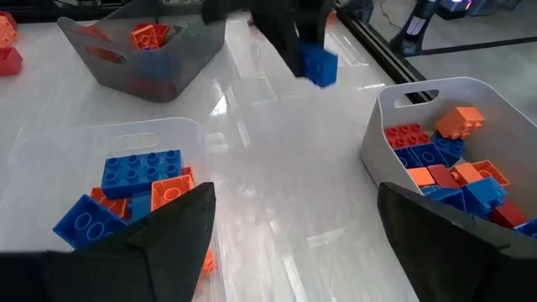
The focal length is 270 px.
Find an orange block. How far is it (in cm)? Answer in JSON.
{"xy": [461, 122], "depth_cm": 29.2}
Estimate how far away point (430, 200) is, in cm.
8.6
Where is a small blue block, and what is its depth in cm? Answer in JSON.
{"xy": [450, 147], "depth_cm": 30.8}
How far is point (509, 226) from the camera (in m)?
0.235
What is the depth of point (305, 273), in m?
0.238
